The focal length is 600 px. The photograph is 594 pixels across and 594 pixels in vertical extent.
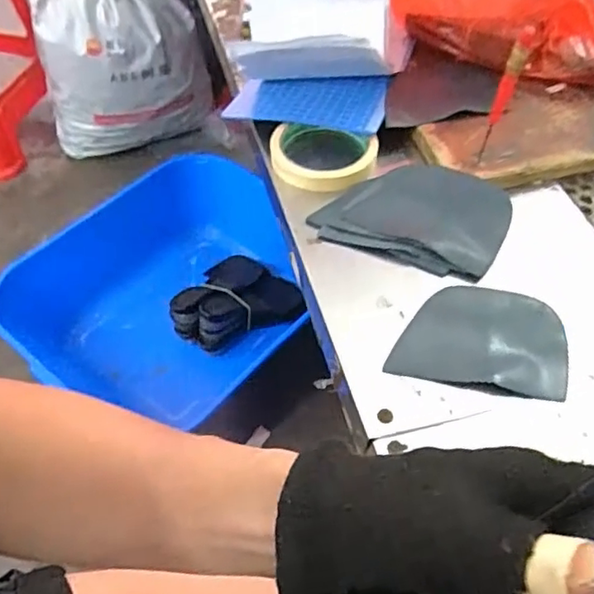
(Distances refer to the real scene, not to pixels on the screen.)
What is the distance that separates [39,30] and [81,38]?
10.6 cm

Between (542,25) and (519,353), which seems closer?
(519,353)

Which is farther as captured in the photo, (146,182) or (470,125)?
(146,182)

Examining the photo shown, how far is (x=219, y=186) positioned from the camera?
4.485 ft

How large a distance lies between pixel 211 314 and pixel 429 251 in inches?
30.91

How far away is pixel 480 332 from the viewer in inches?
15.95

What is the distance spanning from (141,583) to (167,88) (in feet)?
4.324

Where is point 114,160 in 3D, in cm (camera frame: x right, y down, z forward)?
(-51.6, -38.8, 170.2)

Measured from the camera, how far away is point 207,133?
67.01 inches

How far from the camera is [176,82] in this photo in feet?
4.917

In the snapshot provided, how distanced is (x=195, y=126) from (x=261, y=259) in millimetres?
491

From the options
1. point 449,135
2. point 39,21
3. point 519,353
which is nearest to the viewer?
point 519,353

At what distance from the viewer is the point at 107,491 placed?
25.3 cm

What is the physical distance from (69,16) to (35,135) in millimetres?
530

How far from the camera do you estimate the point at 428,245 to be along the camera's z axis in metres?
0.455

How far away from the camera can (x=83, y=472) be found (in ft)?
0.837

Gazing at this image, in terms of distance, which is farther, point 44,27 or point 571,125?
point 44,27

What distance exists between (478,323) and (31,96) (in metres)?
1.614

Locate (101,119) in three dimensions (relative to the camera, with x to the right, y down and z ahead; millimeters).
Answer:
(-498, -452, 1534)

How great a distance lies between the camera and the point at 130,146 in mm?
1663

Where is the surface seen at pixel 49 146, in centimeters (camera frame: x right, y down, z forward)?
(-70.2, -42.8, 170.9)

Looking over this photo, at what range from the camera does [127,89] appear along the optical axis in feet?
4.807

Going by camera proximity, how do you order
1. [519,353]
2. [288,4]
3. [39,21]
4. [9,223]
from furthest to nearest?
[9,223] → [39,21] → [288,4] → [519,353]
